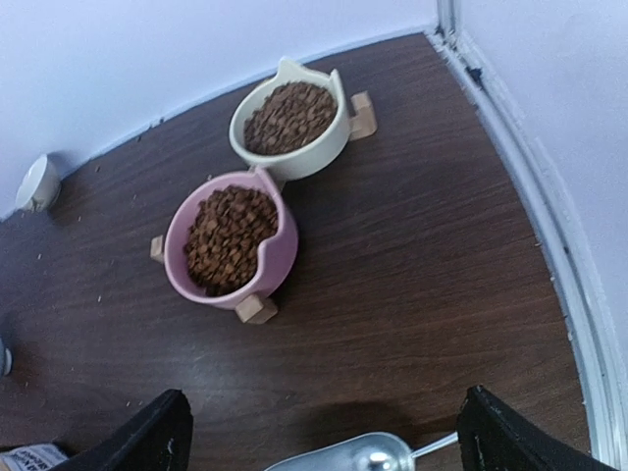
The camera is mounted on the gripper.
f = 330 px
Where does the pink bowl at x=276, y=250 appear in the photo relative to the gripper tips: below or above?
above
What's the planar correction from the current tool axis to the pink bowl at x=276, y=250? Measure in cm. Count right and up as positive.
-3.6, -2.9
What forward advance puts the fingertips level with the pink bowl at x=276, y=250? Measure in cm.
16.9
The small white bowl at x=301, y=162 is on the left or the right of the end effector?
left
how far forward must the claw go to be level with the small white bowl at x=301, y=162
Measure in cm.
24.9
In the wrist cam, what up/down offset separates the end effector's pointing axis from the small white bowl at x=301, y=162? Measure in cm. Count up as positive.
+2.4
